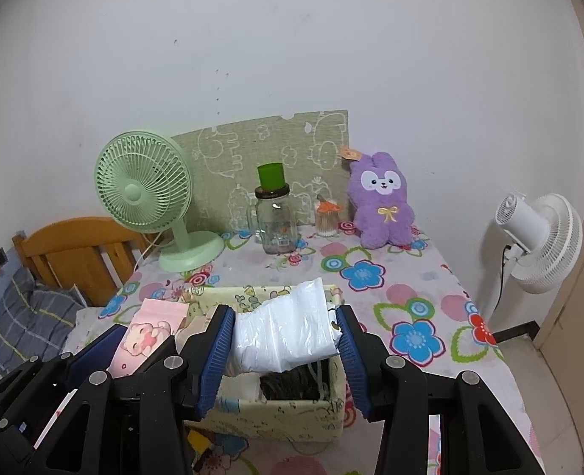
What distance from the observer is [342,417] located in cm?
17.6

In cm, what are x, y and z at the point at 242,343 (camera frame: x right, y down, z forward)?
(-2.1, 4.6, 10.5)

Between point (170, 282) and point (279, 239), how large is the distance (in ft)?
0.82

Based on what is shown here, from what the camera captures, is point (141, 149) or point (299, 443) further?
point (141, 149)

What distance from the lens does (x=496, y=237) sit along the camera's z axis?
0.66 m

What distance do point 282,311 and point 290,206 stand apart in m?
0.43

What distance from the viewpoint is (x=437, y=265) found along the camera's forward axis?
1.463 ft

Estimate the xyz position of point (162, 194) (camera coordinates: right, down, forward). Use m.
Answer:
(-0.232, -0.078, 0.424)

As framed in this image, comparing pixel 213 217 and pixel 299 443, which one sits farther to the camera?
pixel 213 217

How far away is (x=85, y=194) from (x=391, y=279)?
90.2 cm

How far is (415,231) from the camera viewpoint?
573mm

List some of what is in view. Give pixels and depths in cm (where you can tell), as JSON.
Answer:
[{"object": "glass jar", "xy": [275, 222]}, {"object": "purple plush rabbit", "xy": [381, 205], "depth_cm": 51.3}, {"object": "small swab holder", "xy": [326, 217], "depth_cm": 58.0}, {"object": "green fan", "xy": [146, 192], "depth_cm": 41.5}, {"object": "box", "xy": [286, 416], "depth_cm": 17.0}, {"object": "wooden headboard", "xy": [74, 251], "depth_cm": 72.4}]

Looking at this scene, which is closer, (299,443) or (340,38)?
(299,443)

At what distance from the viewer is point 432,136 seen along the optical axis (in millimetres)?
554

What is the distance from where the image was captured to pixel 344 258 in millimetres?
512

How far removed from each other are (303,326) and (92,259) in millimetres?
961

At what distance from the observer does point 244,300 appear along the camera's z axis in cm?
30.7

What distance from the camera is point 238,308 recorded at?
31.1 centimetres
